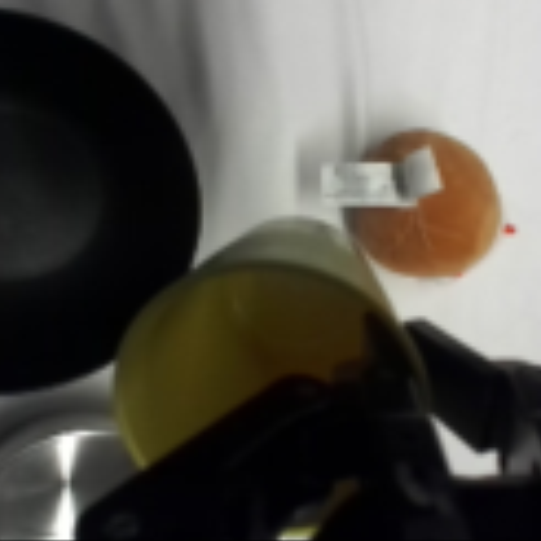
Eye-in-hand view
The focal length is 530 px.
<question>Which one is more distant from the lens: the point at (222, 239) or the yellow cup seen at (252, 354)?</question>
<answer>the point at (222, 239)</answer>
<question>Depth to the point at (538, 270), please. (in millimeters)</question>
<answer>481 mm</answer>
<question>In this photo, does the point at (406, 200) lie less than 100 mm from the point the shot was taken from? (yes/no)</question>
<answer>no</answer>
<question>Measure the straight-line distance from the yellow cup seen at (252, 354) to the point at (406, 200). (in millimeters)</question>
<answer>162 mm</answer>
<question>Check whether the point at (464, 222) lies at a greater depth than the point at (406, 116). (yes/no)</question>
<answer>no</answer>
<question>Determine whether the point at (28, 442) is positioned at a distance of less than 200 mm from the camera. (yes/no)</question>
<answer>no</answer>
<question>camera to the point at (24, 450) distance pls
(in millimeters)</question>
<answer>297 mm</answer>
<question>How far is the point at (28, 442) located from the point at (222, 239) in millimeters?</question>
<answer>163 mm</answer>
